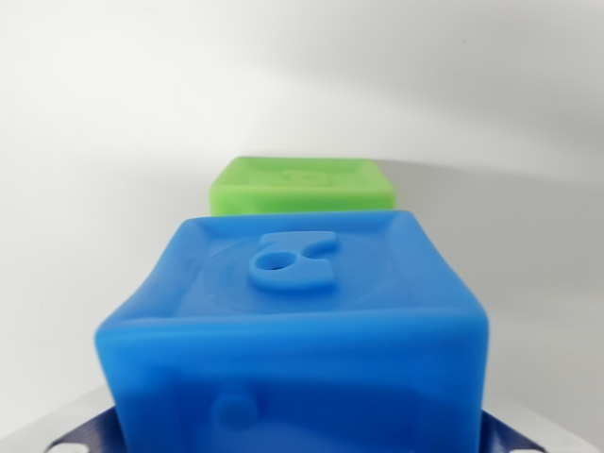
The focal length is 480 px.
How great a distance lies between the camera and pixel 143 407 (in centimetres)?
7.4

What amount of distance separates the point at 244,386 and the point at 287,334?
0.036ft

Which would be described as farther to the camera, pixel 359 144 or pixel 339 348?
pixel 359 144

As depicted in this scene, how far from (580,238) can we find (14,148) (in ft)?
0.735

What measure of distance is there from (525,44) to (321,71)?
0.073 metres

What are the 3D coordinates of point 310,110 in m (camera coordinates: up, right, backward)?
(0.044, 0.000, -0.179)

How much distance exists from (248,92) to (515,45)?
0.097 metres

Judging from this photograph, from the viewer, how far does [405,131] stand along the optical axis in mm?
181

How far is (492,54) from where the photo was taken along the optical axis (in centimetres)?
17.3

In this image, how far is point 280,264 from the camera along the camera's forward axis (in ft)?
0.298

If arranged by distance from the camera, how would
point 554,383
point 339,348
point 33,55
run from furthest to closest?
point 554,383 → point 33,55 → point 339,348

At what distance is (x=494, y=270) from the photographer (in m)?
0.197

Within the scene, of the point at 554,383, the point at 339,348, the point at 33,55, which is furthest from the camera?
the point at 554,383

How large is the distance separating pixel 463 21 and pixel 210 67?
3.60 inches

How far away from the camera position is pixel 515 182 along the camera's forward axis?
0.611 ft

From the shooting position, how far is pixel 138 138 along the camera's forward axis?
0.598ft

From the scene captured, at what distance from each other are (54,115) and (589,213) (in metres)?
0.209

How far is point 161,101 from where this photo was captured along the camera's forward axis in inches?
7.02

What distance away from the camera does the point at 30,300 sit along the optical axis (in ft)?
0.664

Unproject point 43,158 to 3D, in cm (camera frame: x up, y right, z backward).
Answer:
(2.7, -10.2, -18.5)

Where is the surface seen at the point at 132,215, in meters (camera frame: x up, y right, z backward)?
(0.005, -0.071, -0.191)

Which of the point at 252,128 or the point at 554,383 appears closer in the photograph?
the point at 252,128

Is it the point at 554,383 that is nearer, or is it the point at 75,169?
the point at 75,169
